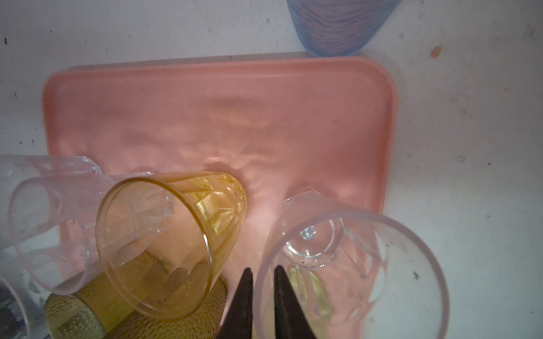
* **the pink tray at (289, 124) offset left or right of the fingertips (millimeters; count right as positive):** 23
* **Own-frame vertical TCP shift toward the pink tray:** up
